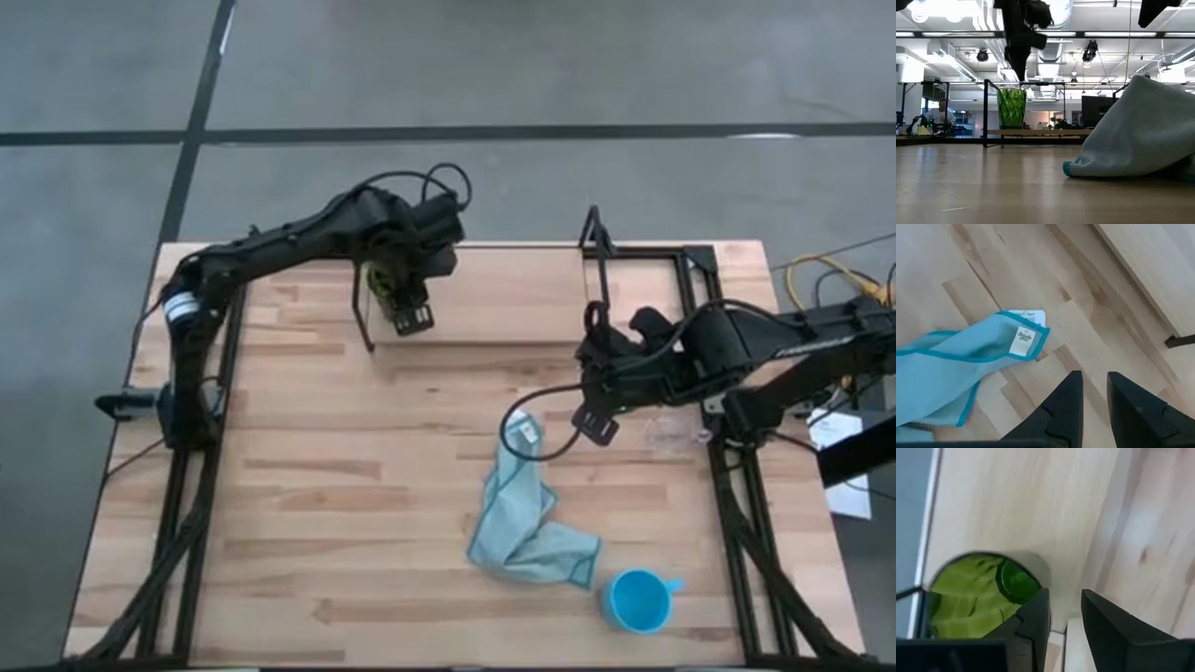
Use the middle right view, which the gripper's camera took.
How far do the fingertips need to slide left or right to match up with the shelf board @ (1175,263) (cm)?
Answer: I'd say 12.2 centimetres to the right.
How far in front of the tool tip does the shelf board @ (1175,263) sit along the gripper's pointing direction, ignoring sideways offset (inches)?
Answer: Looks like 10.8 inches.
